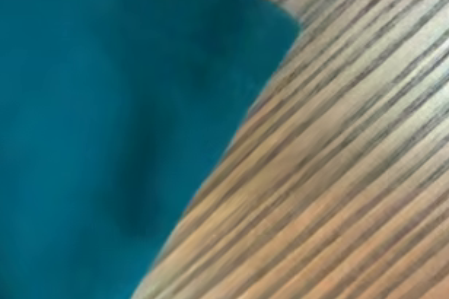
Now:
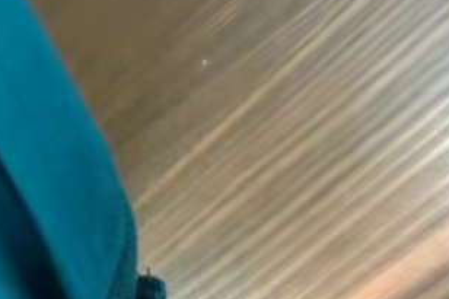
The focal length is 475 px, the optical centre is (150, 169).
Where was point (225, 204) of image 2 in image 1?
[240, 188]
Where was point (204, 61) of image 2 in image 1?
out of view
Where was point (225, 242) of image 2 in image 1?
[240, 245]
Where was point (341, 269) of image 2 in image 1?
[408, 266]
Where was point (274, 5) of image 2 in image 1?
out of view
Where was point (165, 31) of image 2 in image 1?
out of view
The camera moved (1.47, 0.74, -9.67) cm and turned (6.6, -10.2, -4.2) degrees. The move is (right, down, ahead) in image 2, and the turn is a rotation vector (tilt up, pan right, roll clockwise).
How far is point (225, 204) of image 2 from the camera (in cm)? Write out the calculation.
In image 1: (240, 188)
Lens distortion: small
Without the rotation = (240, 188) rotated by (-6.6, 10.2, 4.2) degrees = (330, 256)
Shift in x = 330 - 225 = 105 px
Pixels from centre = 330 - 150 = 180 px
Depth = (focal length * move right - pixels from centre * move ahead) / shift = (475 * 1.47 - 180 * (-9.67)) / 105 = (698.25 - (-1740.6)) / 105 = 2438.85 / 105 = 23.2 cm
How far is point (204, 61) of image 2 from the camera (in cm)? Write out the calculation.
In image 1: out of view, so can't triangulate
Estimated depth ~ 22.2 cm
